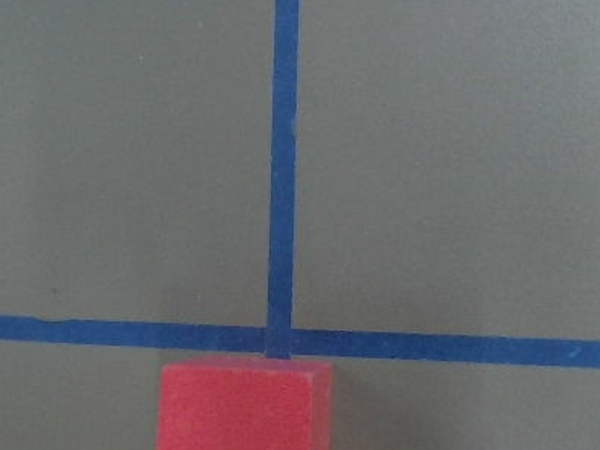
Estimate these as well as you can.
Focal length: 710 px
Question: Is the separation between the point at (329, 264) and the camera under 6 in? (yes/no)
Answer: no

Question: Is the separation between the point at (458, 179) and the camera under 6 in? (yes/no)
Answer: no

Question: Is the separation between the point at (433, 436) and the camera under 20 in? (yes/no)
Answer: yes

Question: Is the separation between the point at (163, 446) and the camera under 6.2 in? (yes/no)
Answer: no

Question: Is the separation between the point at (381, 20) and the camera under 24 in? (yes/no)
Answer: yes

Question: Is the separation between the point at (386, 283) and the camera under 20 in? (yes/no)
Answer: yes

Question: Is the point at (158, 264) nearer than 7.9 in to the camera or not? (yes/no)
Answer: no

